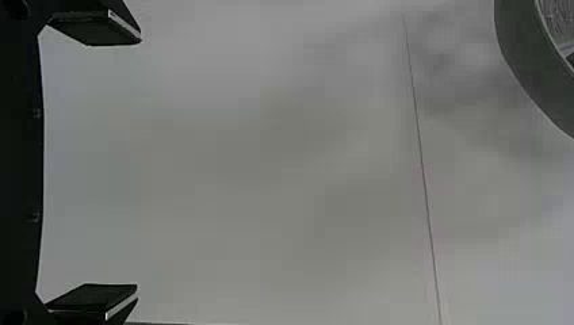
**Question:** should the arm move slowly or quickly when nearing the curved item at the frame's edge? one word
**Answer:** Slowly

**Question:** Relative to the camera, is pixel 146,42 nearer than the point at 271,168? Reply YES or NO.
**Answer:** NO

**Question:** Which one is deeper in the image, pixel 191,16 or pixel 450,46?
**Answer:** Pixel 191,16.

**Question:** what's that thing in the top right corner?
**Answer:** It's a grey object with a rounded edge, only partly in view.

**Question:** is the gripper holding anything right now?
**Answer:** No, there's nothing between its fingers.

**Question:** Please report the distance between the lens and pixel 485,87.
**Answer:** Roughly 361 millimetres from the viewpoint.

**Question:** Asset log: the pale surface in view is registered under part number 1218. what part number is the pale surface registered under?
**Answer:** Part number 1218

